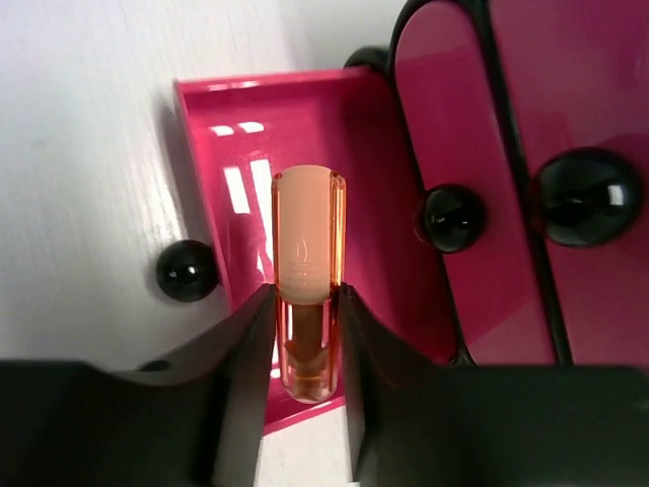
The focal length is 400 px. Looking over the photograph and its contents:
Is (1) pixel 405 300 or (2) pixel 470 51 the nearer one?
(2) pixel 470 51

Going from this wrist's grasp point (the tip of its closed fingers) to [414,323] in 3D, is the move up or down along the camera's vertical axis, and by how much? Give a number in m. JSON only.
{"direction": "down", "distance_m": 0.030}

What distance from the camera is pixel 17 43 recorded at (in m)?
0.187

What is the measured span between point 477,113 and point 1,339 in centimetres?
23.1

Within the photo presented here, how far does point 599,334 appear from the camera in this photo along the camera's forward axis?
130 millimetres

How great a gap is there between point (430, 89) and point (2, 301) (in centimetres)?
21.8

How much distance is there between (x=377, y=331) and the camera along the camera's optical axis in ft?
0.321

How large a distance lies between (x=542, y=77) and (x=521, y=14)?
0.022 m

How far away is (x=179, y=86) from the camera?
0.182 meters

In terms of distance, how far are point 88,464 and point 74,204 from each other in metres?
0.191

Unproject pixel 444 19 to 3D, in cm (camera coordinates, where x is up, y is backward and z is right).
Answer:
(9.2, -15.8, 4.8)

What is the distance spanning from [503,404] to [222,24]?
9.99 inches

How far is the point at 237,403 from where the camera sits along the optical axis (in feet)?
0.274

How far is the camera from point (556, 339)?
0.152 m

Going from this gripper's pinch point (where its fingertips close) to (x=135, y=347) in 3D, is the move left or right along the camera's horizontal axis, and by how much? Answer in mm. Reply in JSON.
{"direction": "left", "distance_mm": 91}

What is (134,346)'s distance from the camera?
0.203 metres

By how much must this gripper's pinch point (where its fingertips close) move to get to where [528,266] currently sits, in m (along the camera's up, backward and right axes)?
(0.010, -0.005, 0.086)

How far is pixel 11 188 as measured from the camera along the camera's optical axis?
184mm

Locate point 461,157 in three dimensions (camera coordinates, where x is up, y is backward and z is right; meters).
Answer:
(0.040, -0.172, 0.060)

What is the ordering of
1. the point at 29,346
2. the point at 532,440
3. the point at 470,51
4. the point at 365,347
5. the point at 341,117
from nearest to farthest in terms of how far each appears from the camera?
the point at 532,440 → the point at 365,347 → the point at 470,51 → the point at 29,346 → the point at 341,117

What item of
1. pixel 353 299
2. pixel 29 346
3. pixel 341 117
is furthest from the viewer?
pixel 341 117

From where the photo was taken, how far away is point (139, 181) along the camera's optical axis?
0.678 feet

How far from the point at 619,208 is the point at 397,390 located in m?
0.104

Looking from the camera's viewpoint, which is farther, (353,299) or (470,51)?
(470,51)

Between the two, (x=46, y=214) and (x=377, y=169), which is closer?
(x=46, y=214)

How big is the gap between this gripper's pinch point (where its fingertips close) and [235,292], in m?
0.082

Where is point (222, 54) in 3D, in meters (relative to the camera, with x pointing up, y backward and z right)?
(0.113, -0.228, -0.059)
